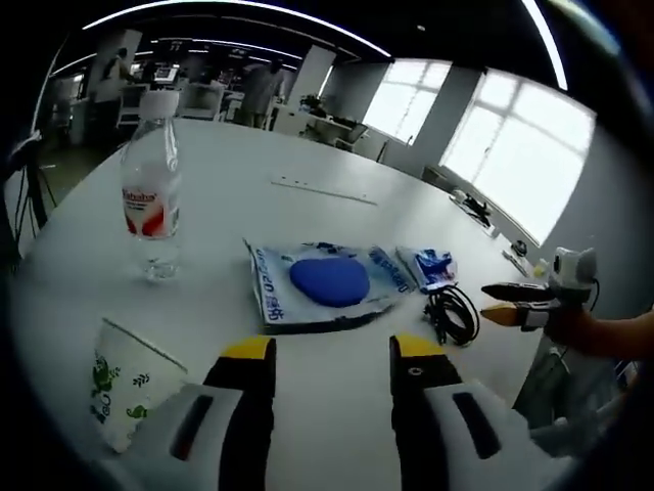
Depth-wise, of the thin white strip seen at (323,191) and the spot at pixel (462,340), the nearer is the spot at pixel (462,340).
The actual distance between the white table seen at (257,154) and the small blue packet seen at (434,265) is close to 53 centimetres.
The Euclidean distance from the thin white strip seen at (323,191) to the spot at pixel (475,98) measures 316 centimetres.
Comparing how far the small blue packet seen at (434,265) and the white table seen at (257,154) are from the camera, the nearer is the small blue packet.
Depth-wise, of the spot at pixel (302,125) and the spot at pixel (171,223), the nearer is the spot at pixel (171,223).
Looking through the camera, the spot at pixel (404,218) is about 58 centimetres away.
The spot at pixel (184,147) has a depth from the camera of 43 centimetres.
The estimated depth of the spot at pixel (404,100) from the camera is 325 centimetres.
